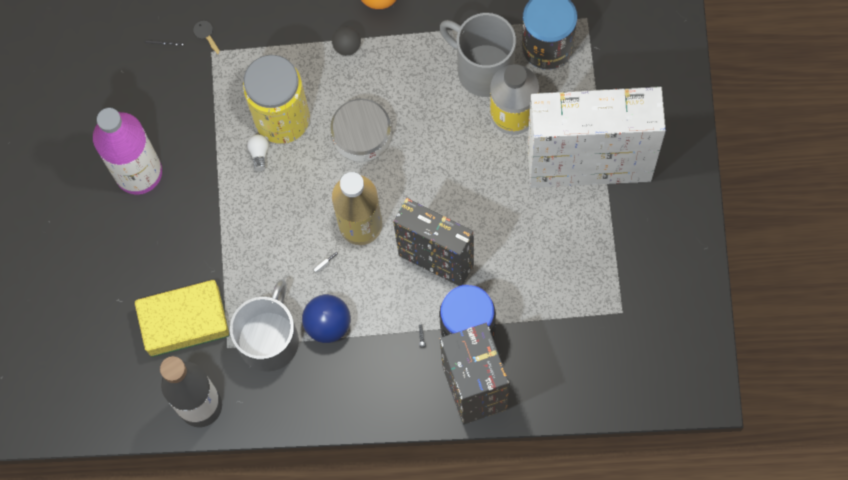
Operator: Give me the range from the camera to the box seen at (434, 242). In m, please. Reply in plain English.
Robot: It's roughly 2.33 meters from the lens.
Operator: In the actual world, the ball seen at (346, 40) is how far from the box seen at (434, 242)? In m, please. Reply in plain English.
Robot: Straight line: 0.38 meters.
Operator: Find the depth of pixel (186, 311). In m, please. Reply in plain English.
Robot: Roughly 2.43 meters from the viewpoint.
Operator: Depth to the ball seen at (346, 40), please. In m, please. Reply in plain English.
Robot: It's about 2.54 meters away.
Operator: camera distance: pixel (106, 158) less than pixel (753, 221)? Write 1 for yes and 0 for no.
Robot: 1
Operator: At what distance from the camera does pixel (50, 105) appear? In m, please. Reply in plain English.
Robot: 2.57 meters from the camera.
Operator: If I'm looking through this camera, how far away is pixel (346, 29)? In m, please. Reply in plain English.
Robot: Somewhere near 2.55 meters.
